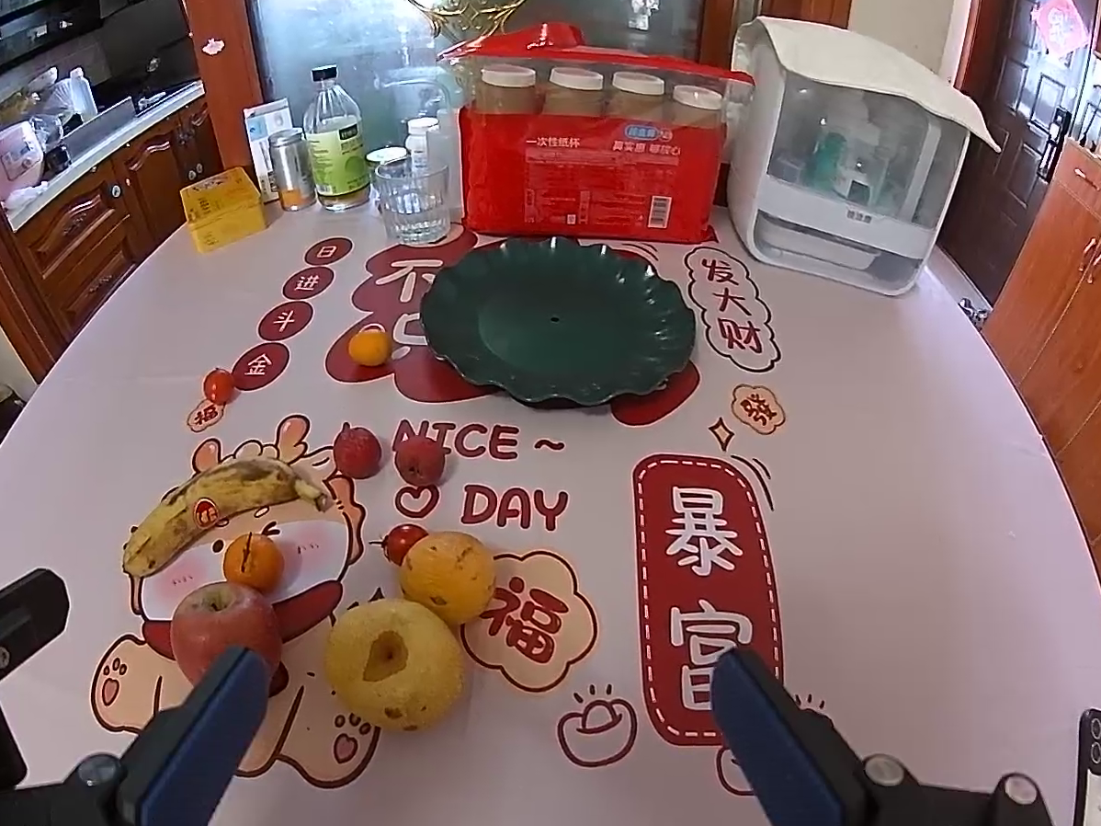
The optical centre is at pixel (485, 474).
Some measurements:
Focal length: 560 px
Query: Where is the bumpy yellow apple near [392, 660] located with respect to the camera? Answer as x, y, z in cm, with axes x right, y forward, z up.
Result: (-4.7, 26.5, -8.3)
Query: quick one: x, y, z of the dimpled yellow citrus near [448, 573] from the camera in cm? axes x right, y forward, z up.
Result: (-2.1, 29.2, -4.3)
